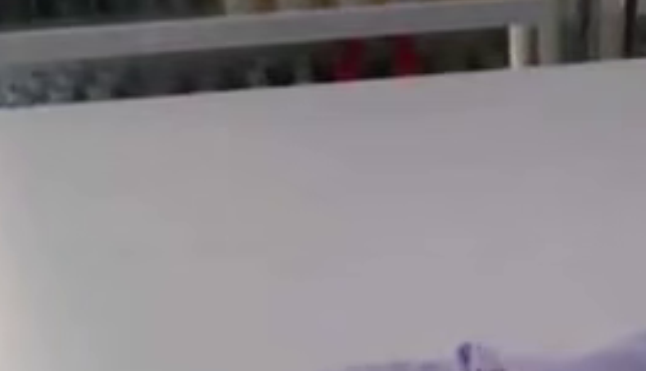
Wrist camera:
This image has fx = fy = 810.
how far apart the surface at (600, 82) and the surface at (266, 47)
About 86.4 centimeters, straight-line.
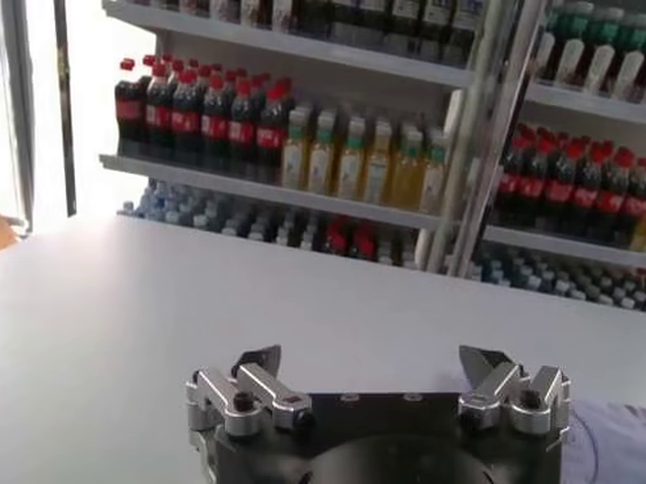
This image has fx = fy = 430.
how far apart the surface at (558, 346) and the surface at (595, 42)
About 89.0 centimeters, straight-line.
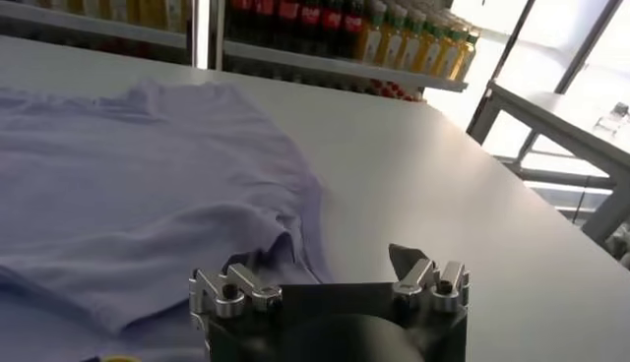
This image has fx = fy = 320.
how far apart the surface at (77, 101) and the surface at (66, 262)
About 24.9 centimeters, straight-line.
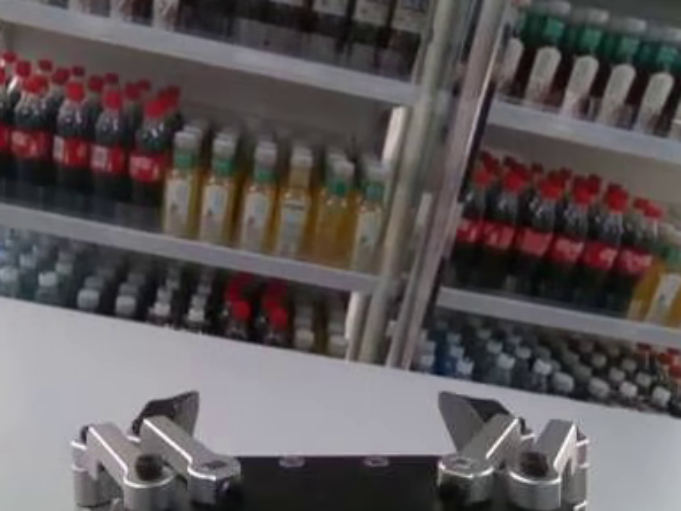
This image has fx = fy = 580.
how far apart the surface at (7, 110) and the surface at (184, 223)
About 37.6 centimeters, straight-line.
